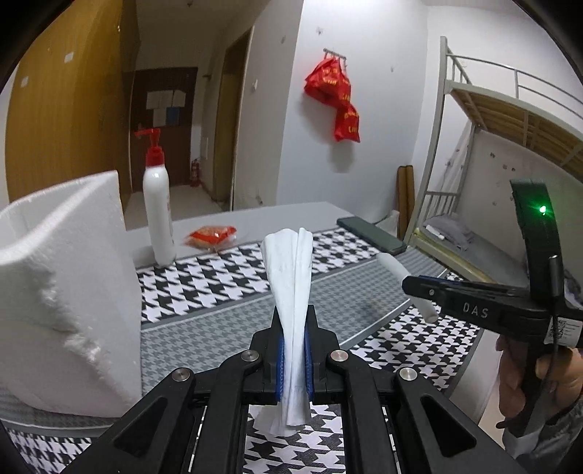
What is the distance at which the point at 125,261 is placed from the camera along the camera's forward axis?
0.618 feet

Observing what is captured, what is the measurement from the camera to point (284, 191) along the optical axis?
56.30 inches

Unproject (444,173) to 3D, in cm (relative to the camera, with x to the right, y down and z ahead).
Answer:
(152.0, -81.2, 177.9)

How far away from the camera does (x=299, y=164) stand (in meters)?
1.38

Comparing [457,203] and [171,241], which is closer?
[171,241]

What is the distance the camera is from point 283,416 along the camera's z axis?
8.5 cm

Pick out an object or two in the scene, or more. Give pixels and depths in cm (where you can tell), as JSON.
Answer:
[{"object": "rough white foam block", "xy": [62, 303]}, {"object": "folded white tissue", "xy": [292, 277], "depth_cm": 11.9}]

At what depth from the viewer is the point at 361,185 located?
179.2 centimetres

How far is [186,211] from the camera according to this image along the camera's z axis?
7.838 feet

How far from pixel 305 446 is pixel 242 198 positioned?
1978mm

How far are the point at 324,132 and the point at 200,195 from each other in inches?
86.65

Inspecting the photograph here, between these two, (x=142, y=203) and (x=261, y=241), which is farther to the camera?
(x=142, y=203)

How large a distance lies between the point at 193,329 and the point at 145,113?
377.1cm

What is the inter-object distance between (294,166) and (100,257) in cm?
138.2

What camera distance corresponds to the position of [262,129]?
142.2cm

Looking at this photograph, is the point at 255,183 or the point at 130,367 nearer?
the point at 130,367

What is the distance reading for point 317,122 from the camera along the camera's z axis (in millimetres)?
1282

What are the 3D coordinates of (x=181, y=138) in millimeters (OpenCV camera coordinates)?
(-1787, -1853, 2929)
